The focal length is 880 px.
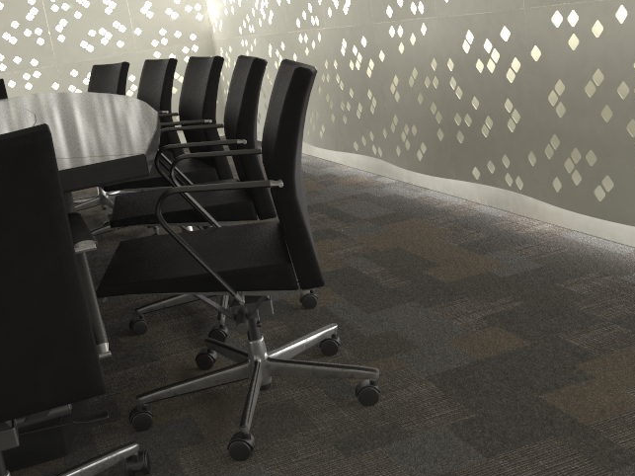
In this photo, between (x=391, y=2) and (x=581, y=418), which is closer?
(x=581, y=418)

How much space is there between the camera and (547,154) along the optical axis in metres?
3.06

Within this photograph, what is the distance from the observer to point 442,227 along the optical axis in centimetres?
330

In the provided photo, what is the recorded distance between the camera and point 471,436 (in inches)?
68.7

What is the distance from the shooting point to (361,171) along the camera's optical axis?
15.2 ft

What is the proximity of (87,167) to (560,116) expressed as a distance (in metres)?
1.88

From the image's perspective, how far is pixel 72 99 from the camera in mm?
3573

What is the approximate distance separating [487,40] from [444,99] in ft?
1.09

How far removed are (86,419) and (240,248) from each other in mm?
502

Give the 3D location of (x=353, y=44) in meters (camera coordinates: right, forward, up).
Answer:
(0.17, 4.19, 0.92)

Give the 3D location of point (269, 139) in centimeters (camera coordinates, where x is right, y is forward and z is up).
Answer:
(-11, 205, 23)

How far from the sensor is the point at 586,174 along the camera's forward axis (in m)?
2.74

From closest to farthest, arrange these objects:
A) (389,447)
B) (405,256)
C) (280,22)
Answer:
(389,447) → (405,256) → (280,22)

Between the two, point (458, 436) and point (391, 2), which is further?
point (391, 2)

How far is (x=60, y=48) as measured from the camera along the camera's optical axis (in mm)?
6302

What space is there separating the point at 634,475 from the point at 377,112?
281 cm

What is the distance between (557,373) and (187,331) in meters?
1.11

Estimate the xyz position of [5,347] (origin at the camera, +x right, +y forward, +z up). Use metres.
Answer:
(-0.48, 1.35, -0.17)

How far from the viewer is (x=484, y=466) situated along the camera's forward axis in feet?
5.35

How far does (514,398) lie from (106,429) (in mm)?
923

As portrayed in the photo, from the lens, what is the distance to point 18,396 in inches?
53.8

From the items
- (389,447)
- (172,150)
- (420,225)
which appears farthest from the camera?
(172,150)

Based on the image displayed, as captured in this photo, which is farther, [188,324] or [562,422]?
[188,324]
